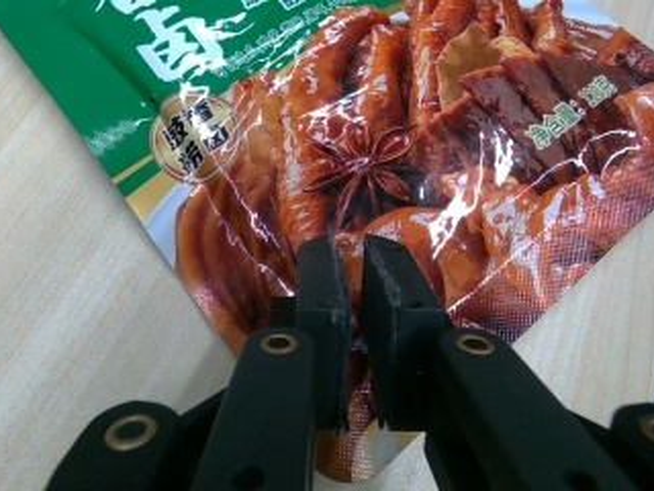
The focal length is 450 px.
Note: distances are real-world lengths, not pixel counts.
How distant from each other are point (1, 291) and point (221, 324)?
0.056 m

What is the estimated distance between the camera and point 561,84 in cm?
13.7

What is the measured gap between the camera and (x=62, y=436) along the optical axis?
99mm

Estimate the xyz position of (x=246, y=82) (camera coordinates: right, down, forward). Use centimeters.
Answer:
(-2.2, -4.5, 12.2)

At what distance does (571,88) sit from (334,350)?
11.7 centimetres

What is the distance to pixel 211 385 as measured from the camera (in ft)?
0.352

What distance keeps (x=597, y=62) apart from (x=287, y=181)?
10.9cm

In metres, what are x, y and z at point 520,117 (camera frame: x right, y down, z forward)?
(0.055, -0.037, 0.129)

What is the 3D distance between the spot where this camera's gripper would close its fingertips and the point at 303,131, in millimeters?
40

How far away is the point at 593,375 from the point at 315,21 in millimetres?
126

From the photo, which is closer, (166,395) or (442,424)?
(442,424)

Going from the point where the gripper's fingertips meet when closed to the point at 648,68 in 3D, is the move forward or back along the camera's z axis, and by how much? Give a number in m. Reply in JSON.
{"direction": "forward", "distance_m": 0.032}

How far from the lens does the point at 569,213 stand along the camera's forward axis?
0.409 ft

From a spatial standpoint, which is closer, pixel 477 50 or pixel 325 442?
pixel 325 442

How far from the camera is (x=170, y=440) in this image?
5.4cm

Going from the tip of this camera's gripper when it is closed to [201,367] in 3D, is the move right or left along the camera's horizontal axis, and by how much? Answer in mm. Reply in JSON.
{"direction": "left", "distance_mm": 36}

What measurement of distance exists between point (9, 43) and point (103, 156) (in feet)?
0.178

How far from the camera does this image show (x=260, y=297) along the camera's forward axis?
108 mm

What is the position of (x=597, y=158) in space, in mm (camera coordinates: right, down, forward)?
(78, -25, 131)

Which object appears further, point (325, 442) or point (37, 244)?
point (37, 244)

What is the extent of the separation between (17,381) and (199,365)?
1.67 inches

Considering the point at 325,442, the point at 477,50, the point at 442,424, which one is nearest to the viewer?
the point at 442,424

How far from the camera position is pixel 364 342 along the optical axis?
9.1 cm

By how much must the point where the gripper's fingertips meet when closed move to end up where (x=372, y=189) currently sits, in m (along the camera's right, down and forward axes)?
(0.006, -0.022, 0.002)

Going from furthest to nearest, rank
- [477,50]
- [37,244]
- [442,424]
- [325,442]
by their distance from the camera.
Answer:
[477,50] > [37,244] > [325,442] > [442,424]

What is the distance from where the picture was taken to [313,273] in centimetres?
8.2

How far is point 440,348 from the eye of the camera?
6.8 cm
